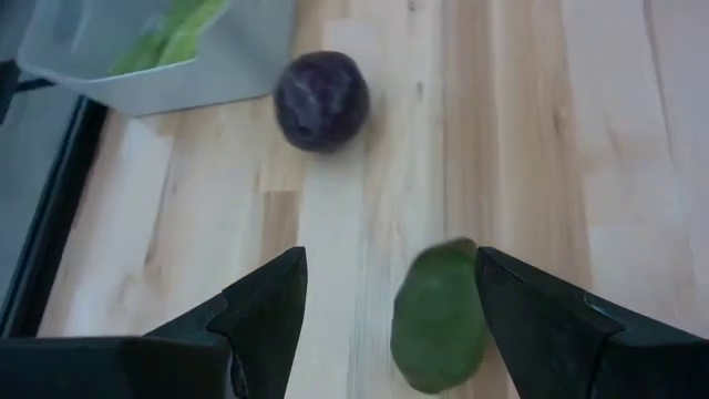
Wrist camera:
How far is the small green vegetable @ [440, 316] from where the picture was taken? about 16.5 cm
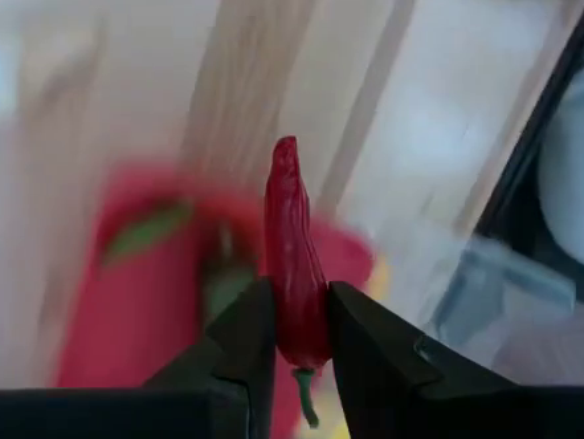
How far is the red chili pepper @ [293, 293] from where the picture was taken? about 9.8 cm
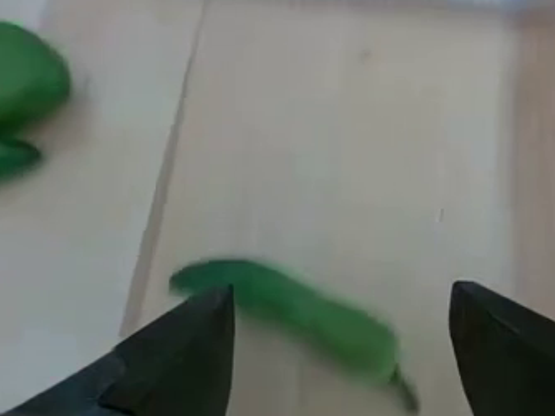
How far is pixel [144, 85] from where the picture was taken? about 14.6 cm
